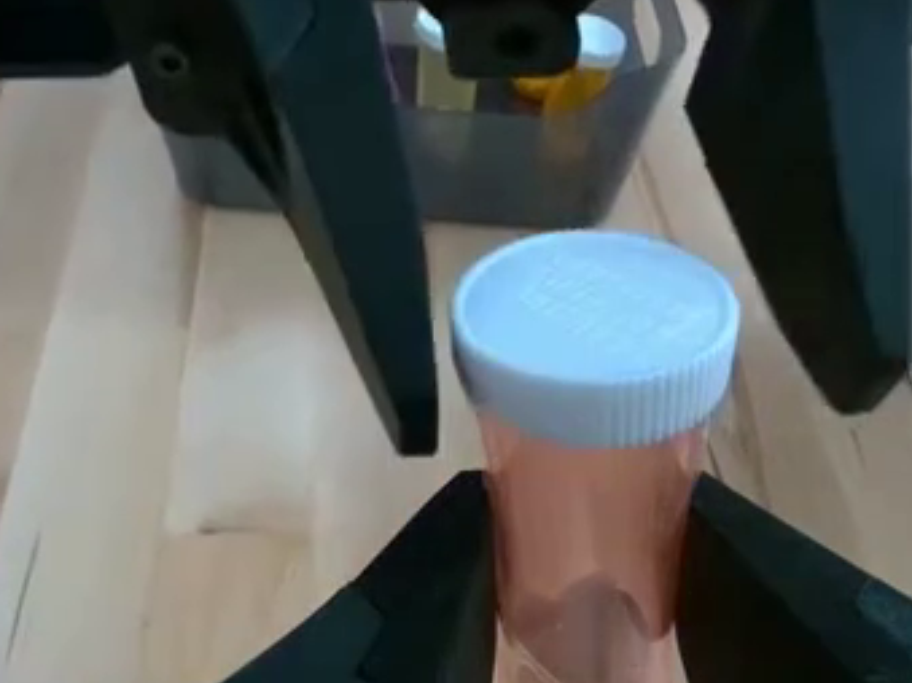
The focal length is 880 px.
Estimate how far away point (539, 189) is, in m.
0.336
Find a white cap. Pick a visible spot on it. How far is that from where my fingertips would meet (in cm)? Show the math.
Where the fingertips would meet: at (599, 518), depth ~ 10.9 cm
White cap: at (593, 310), depth ~ 7.6 cm
Ahead = object depth - fingertip depth = 7.6 - 10.9 = -3.3 cm
Right of the fingertips ~ -0.4 cm
Down from the fingertips ~ -2.4 cm
Total distance = sqrt(ahead**2 + right**2 + down**2) = sqrt((-3.3)**2 + (-0.4)**2 + (-2.4)**2) = 4.1 cm
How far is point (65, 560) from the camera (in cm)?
24.3
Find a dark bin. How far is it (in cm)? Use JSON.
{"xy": [523, 170], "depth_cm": 32.8}
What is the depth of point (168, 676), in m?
0.227
